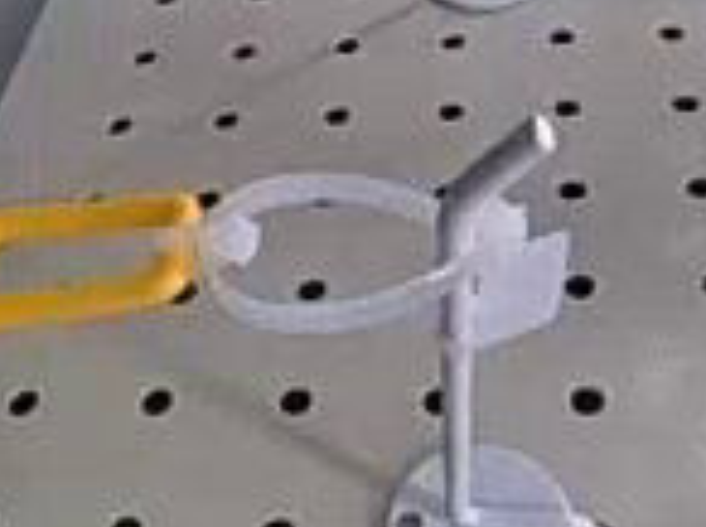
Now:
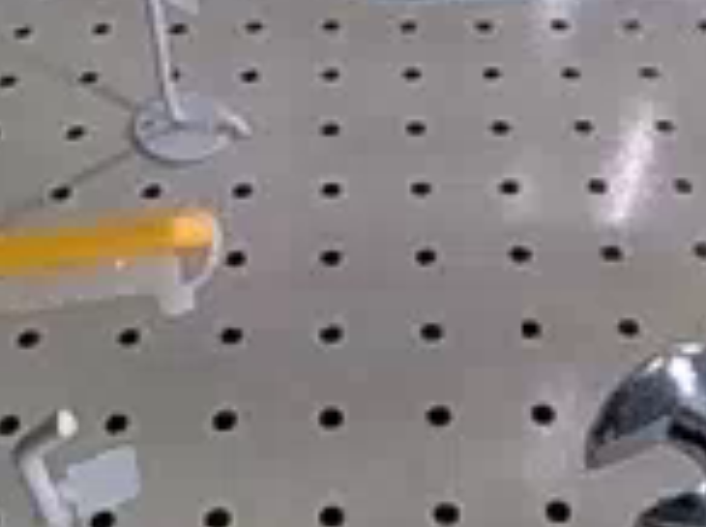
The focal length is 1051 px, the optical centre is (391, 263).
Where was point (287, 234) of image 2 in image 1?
[625, 80]
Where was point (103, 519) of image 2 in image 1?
[438, 397]
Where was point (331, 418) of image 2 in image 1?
out of view
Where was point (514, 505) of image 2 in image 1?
out of view
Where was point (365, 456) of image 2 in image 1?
out of view
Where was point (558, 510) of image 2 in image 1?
out of view
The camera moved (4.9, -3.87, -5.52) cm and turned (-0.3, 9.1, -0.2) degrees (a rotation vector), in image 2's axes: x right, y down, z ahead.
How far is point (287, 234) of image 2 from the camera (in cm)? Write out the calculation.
In image 1: (625, 80)
Lens distortion: small
With the camera's turn undone = (625, 80) rotated by (0.3, -9.1, 0.2) degrees = (455, 79)
Parallax in x = 455 - 287 = 168 px
Pixels from centre = 455 - 391 = 64 px
Depth = (focal length * move right - pixels from centre * move ahead) / parallax = (1051 * 4.9 - 64 * (-5.52)) / 168 = (5149.9 - (-353.28)) / 168 = 5503.18 / 168 = 32.8 cm
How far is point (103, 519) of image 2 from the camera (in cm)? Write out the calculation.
In image 1: (438, 397)
Lens distortion: small
With the camera's turn undone = (438, 397) rotated by (0.3, -9.1, 0.2) degrees = (270, 392)
Parallax in x = 270 - 103 = 167 px
Pixels from centre = 270 - 391 = -121 px
Depth = (focal length * move right - pixels from centre * move ahead) / parallax = (1051 * 4.9 - (-121) * (-5.52)) / 167 = (5149.9 - 667.92) / 167 = 4481.98 / 167 = 26.8 cm
